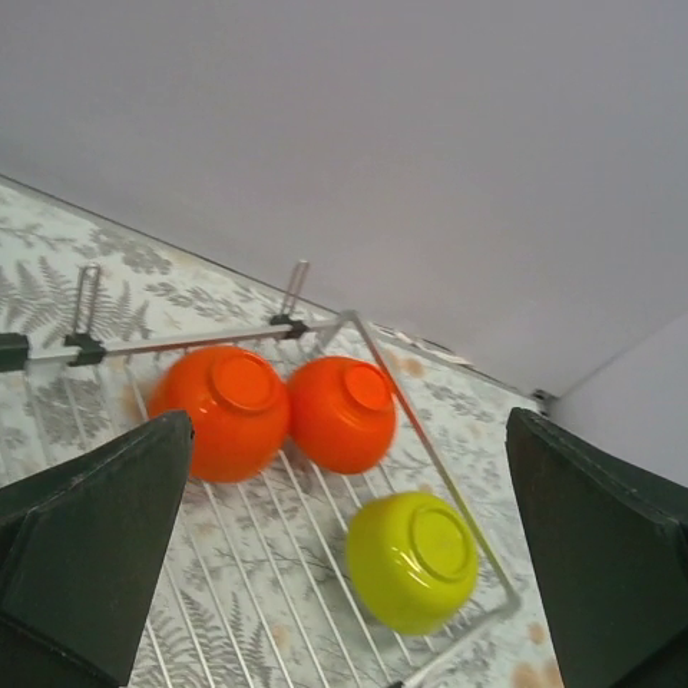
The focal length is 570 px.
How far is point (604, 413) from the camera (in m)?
0.744
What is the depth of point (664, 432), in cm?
66.1
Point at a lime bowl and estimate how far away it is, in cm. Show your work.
Position in the image: (413, 561)
Edges: (360, 508), (460, 608)
Apparent size = sqrt((460 - 360)^2 + (608 - 508)^2) = 141 px
Actual size ≈ 10.5 cm
Depth = focal length * actual size / apparent size = 570 * 10.5 / 141 = 42.4 cm
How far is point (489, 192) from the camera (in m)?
0.566
